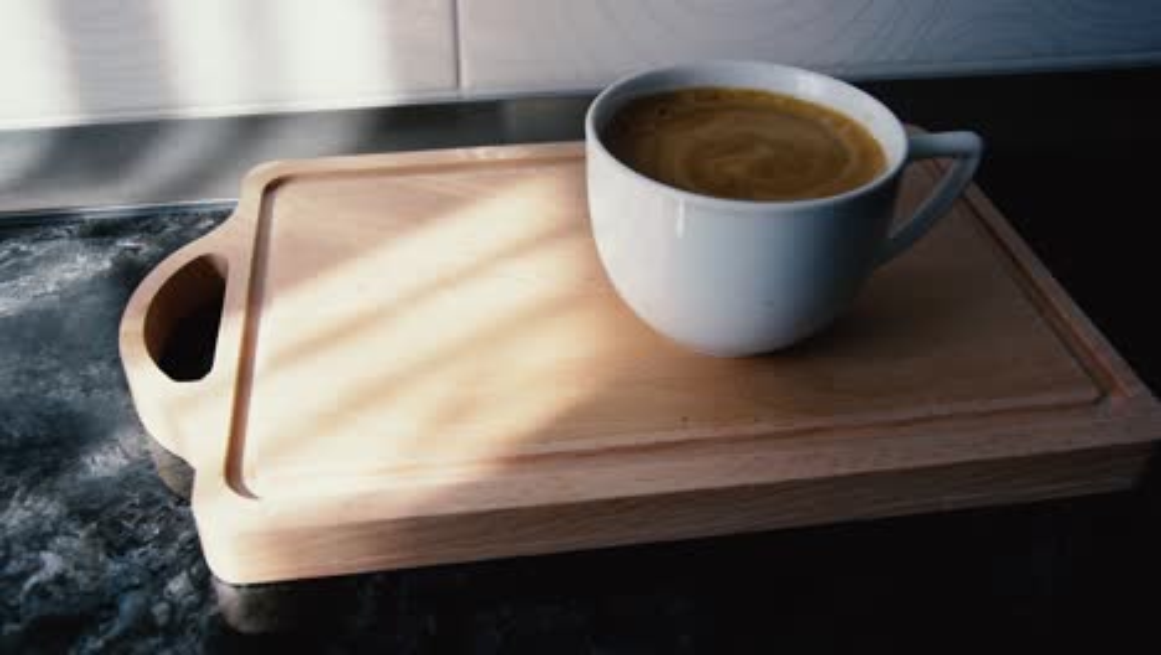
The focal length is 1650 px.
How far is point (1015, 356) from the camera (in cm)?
50.5
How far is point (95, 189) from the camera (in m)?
0.62
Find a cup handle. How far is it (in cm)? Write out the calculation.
Pixel: (943, 189)
Endpoints: (881, 264), (966, 132)
Size in pixels = √((966 - 881)² + (264 - 132)²) = 157 px
Actual size ≈ 4.5 cm
Distance = focal length · actual size / size in pixels = 1650 · 4.5 / 157 = 47.3 cm
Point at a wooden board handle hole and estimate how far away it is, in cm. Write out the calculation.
Pixel: (187, 318)
Endpoints: (172, 378), (204, 256)
Size in pixels = √((204 - 172)² + (378 - 256)²) = 126 px
Actual size ≈ 4.1 cm
Distance = focal length · actual size / size in pixels = 1650 · 4.1 / 126 = 53.7 cm
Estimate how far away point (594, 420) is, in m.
0.48
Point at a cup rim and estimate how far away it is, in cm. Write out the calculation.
Pixel: (740, 202)
Endpoints: (586, 122), (906, 157)
Size in pixels = √((906 - 586)² + (157 - 122)²) = 322 px
Actual size ≈ 9.2 cm
Distance = focal length · actual size / size in pixels = 1650 · 9.2 / 322 = 47.1 cm
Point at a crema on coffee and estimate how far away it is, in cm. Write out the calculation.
Pixel: (745, 145)
Endpoints: (606, 130), (884, 160)
Size in pixels = √((884 - 606)² + (160 - 130)²) = 280 px
Actual size ≈ 8.3 cm
Distance = focal length · actual size / size in pixels = 1650 · 8.3 / 280 = 48.9 cm
